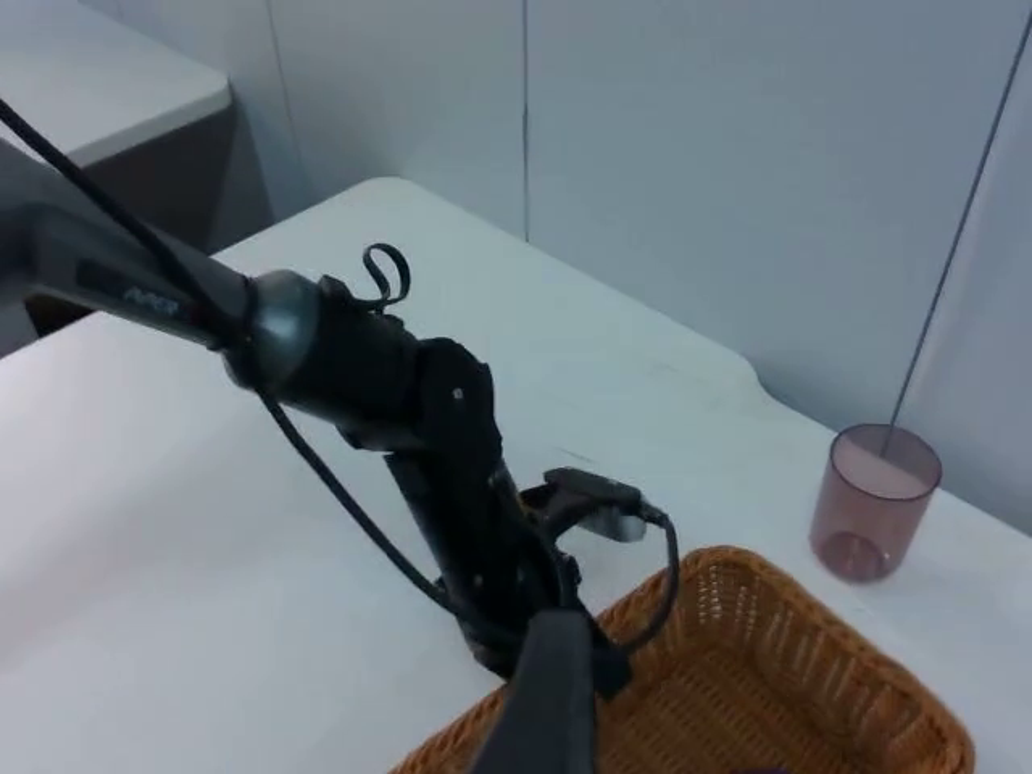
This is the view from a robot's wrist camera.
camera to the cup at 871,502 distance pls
63.6 cm
